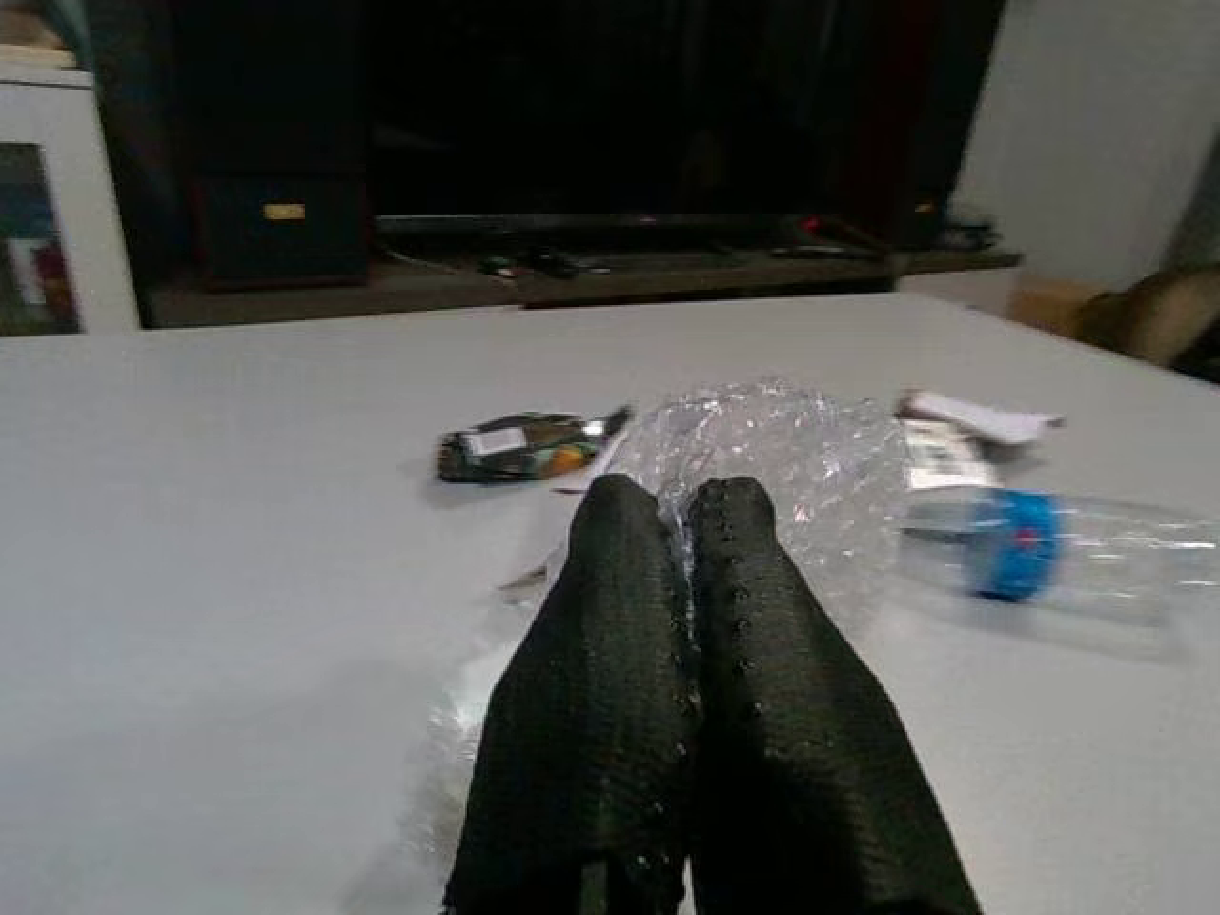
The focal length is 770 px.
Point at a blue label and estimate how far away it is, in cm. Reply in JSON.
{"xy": [1015, 553], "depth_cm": 33.7}
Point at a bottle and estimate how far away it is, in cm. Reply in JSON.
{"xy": [1095, 557], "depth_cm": 34.2}
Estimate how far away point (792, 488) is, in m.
0.125
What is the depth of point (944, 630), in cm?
33.0
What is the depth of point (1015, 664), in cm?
31.2
